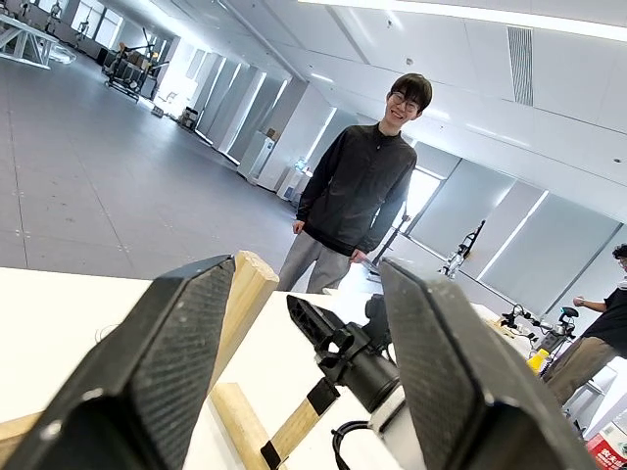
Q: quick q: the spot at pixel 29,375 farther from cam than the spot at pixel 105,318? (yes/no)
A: no
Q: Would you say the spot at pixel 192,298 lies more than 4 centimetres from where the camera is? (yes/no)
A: yes
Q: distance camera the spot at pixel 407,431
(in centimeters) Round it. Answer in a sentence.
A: The spot at pixel 407,431 is at a depth of 21 centimetres.
